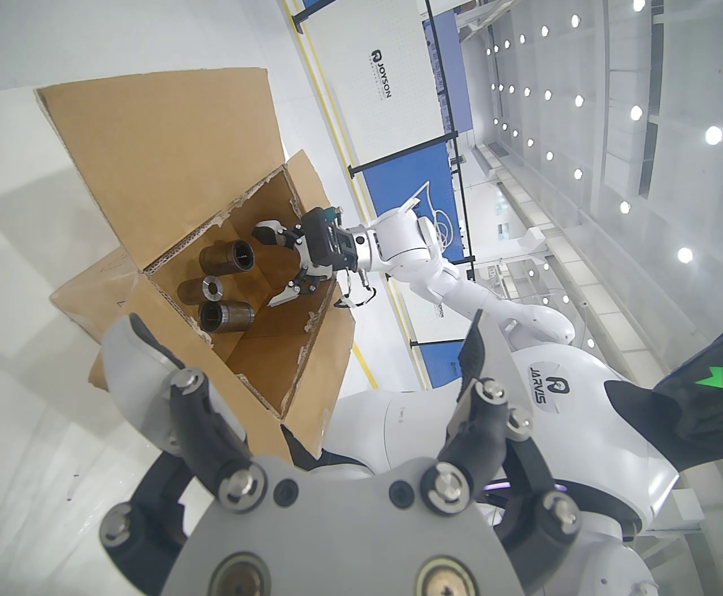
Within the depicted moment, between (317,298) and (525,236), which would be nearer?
(317,298)

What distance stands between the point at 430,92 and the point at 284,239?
2.774 metres

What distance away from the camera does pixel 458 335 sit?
3923mm

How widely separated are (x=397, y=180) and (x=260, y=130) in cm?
288.5

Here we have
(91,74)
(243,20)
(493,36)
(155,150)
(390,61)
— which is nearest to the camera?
(155,150)

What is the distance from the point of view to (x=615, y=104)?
3.920m

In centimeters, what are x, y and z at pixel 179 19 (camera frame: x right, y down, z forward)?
(-77.9, -132.7, 113.6)

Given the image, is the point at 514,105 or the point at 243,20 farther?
the point at 514,105

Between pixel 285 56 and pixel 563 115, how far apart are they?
5847 millimetres

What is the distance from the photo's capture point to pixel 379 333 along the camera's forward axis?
10.206 feet

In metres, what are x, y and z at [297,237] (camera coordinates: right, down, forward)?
(-0.075, -0.102, 0.421)

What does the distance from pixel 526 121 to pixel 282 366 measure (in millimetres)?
8413

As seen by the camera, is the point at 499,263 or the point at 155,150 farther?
the point at 499,263

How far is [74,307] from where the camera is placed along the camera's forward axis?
256 millimetres

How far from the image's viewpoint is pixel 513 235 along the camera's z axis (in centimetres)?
622.5

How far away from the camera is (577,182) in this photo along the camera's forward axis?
16.977ft

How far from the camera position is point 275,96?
1865 mm

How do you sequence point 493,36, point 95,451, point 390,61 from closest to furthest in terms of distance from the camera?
point 95,451
point 390,61
point 493,36

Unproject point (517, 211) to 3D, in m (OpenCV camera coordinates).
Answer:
(4.058, -2.144, 6.237)

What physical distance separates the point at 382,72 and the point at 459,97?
8.509 feet

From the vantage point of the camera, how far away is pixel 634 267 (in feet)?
14.034

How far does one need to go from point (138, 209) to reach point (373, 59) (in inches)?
119.89

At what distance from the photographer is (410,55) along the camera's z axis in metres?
2.233
